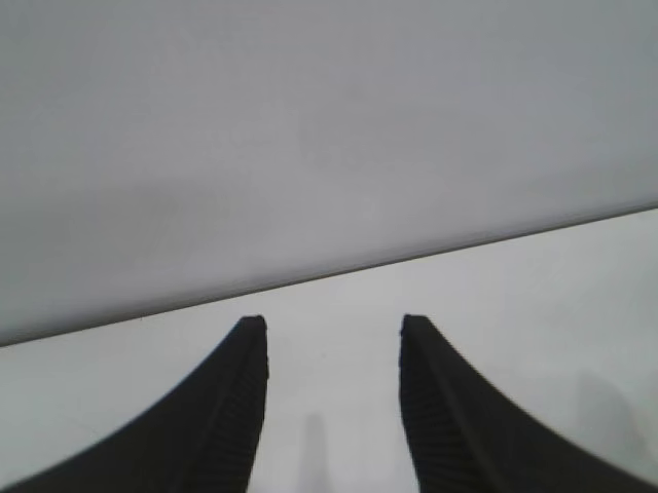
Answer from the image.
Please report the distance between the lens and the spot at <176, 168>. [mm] It's about 232 millimeters away.
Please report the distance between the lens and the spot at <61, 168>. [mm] It's about 214 millimeters away.
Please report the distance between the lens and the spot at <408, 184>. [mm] It's about 287 millimeters away.
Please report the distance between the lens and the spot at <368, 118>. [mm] It's about 240 millimeters away.
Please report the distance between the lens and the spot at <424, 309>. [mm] It's about 297 millimeters away.
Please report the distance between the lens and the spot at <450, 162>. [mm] It's about 282 millimeters away.
